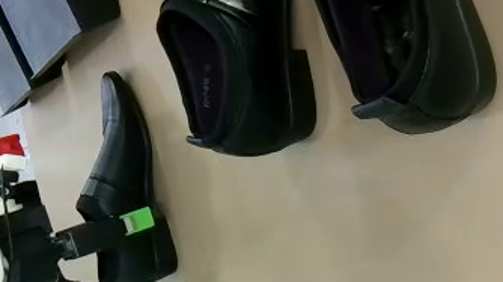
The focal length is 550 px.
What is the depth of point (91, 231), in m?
0.597
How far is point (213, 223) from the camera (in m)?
0.599
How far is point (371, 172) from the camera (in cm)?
39.5
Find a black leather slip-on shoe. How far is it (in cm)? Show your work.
Location: (119, 187)
Edges: (83, 189), (152, 173)
Span in the image = sqrt((152 - 83)^2 + (189 - 173)^2) = 71 px
Real span ≈ 8.8 cm
Depth = focal length * real span / span in the image = 550 * 8.8 / 71 = 68.2 cm
